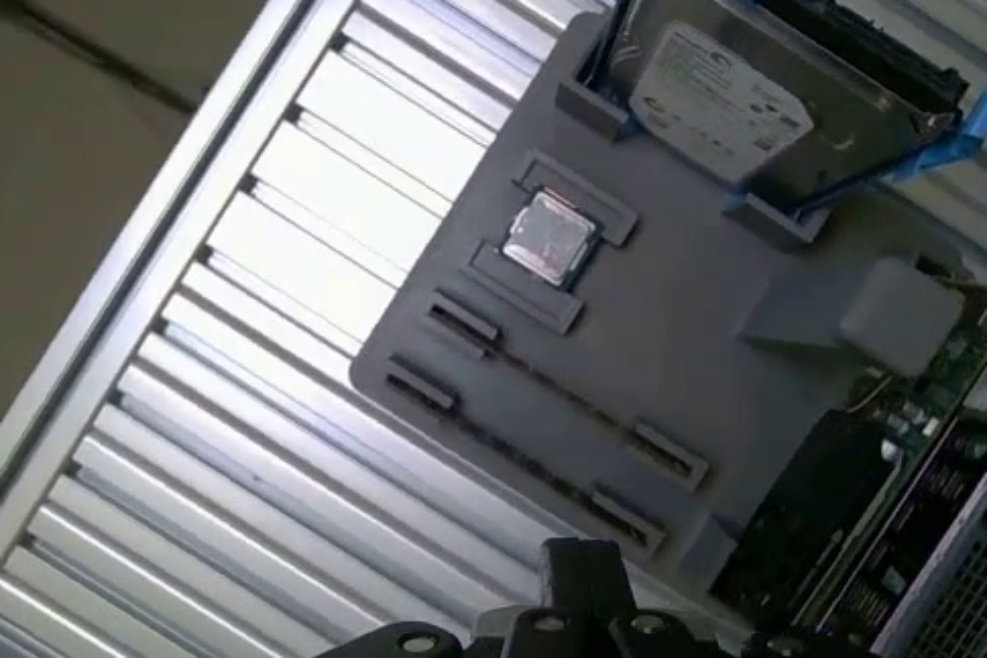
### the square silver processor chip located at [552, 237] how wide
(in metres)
~0.035m

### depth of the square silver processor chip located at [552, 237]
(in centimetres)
~35.9cm

